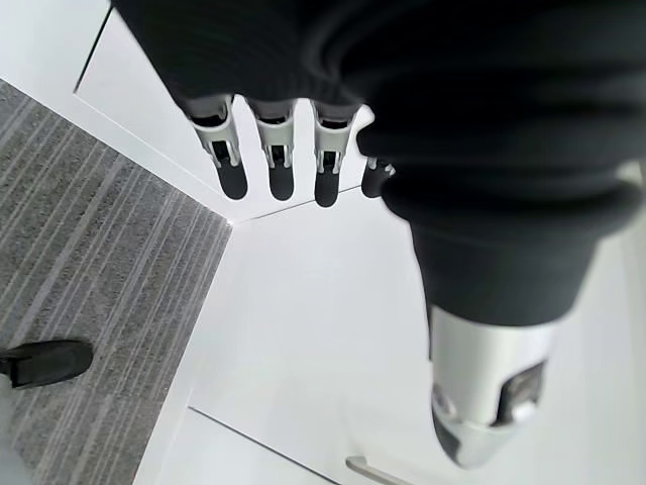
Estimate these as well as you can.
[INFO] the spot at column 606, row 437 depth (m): 0.22
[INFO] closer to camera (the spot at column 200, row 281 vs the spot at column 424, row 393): spot at column 424, row 393
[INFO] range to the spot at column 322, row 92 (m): 0.08
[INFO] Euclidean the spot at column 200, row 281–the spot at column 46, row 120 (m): 0.41
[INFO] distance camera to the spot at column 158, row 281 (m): 0.68
